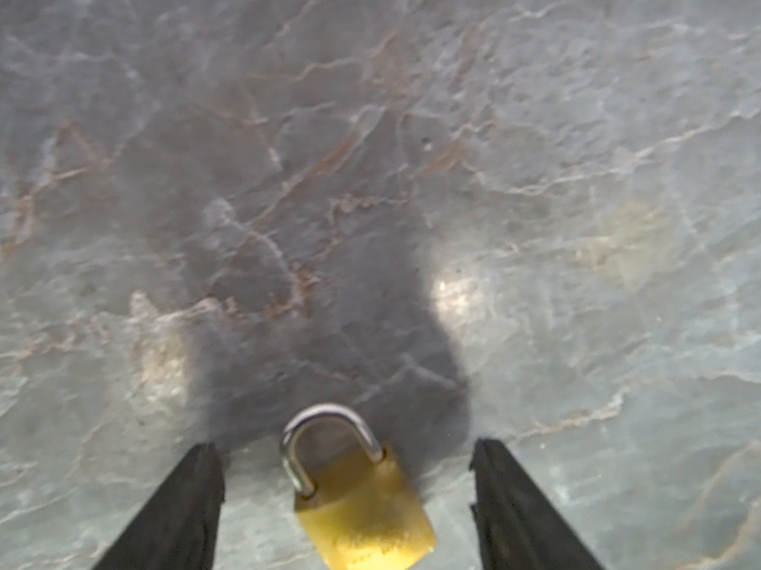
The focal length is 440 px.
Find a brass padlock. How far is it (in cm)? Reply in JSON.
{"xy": [359, 505], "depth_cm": 9.5}
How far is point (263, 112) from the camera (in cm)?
8.3
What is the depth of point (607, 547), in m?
0.117
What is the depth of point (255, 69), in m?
0.081
